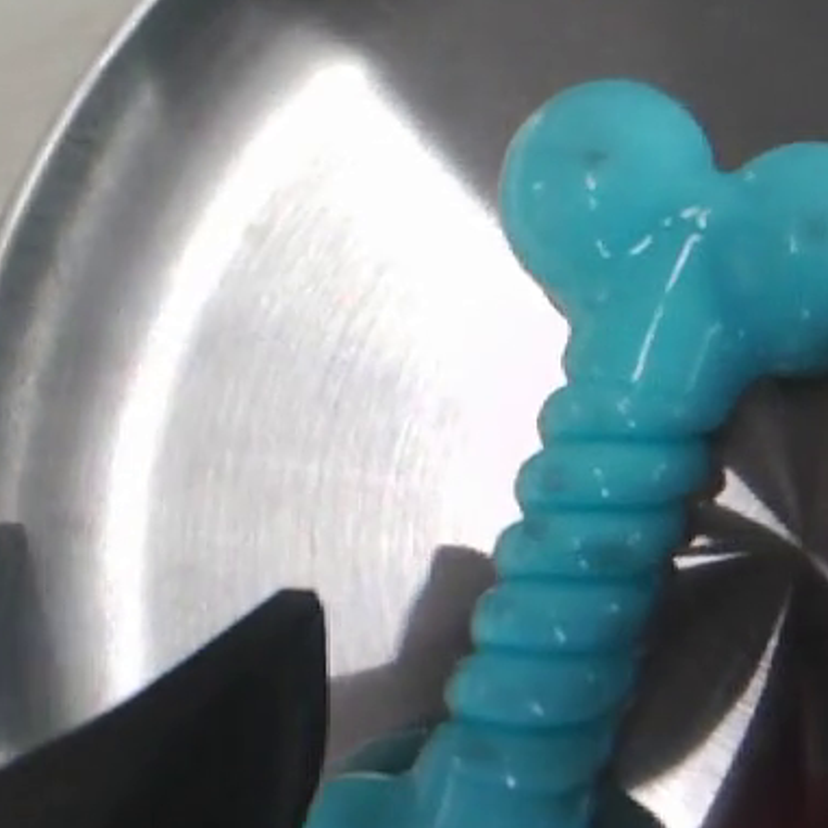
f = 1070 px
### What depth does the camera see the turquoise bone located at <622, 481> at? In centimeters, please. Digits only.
14.3

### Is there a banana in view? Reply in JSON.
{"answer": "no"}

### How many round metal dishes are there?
There is one round metal dish.

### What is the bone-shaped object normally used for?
It is normally used as a chew toy for a dog.

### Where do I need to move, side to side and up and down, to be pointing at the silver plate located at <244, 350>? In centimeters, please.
5.2 to the left; 2.3 up

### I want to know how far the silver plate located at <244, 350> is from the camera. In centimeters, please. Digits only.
17.0

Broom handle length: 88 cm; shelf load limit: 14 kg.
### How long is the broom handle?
88 cm

